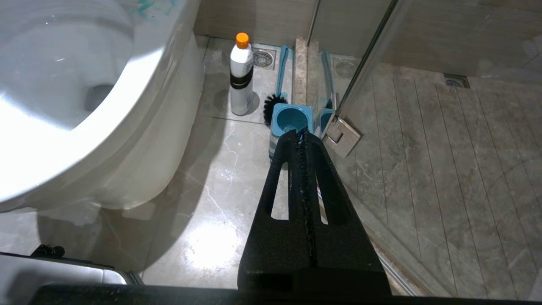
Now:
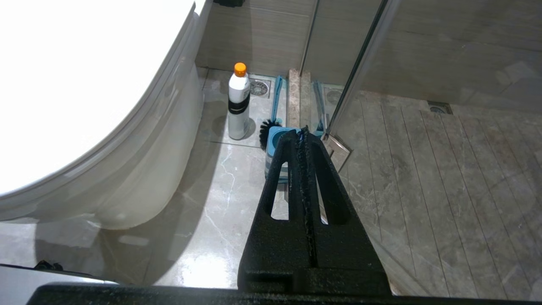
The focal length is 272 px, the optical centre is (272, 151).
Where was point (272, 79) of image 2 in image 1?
[278, 49]
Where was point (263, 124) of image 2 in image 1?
[267, 99]
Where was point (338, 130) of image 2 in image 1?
[349, 112]
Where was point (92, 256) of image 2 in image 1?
[94, 236]
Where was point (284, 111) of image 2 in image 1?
[290, 84]
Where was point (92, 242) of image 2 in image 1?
[93, 221]
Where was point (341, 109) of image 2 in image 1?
[352, 91]
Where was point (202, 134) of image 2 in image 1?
[203, 110]
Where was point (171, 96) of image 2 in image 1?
[166, 73]
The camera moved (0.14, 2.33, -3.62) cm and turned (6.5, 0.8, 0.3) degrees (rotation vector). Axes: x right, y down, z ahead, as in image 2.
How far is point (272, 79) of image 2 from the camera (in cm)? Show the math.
Match in image 1: (278, 49)
Lens distortion: small
With the camera's turn undone = (278, 49) rotated by (-6.5, -0.8, -0.3) degrees = (274, 83)
Parallax in y = 83 − 79 = 4 px, too small to triangulate
Depth by eye ≈ 108.6 cm
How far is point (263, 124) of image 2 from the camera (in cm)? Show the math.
Match in image 1: (267, 99)
Lens distortion: small
With the camera's turn undone = (267, 99) rotated by (-6.5, -0.8, -0.3) degrees = (263, 130)
Parallax in y = 130 − 124 = 6 px, too small to triangulate
Depth by eye ≈ 95.3 cm
